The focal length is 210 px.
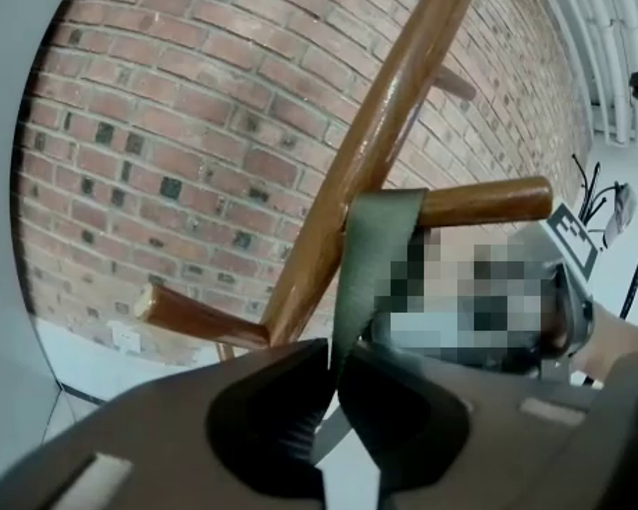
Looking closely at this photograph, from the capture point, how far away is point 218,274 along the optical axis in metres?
0.479

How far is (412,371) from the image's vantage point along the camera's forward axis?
67 mm

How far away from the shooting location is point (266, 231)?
46.3 cm

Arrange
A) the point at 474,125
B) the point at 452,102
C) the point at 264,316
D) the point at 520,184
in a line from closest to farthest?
the point at 520,184 → the point at 264,316 → the point at 452,102 → the point at 474,125

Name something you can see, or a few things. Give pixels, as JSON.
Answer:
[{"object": "strap", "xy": [375, 248]}]

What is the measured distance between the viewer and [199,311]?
0.096 m

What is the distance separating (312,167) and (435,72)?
35.6 cm

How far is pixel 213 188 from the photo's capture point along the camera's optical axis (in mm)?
389

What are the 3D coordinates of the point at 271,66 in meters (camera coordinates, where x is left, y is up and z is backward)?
(0.096, 0.356, -0.306)

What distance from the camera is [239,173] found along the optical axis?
39.0 cm

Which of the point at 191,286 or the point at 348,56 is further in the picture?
the point at 191,286

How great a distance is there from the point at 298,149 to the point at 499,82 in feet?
2.355

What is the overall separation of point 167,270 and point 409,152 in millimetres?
652

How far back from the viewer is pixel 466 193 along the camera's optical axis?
8.8 centimetres

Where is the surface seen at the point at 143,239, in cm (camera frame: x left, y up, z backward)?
(38.7, 2.8, -39.2)

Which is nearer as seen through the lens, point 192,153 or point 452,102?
point 192,153

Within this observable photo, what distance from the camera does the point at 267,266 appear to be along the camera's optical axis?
1.651 ft

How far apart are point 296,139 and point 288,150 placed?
0.029 metres
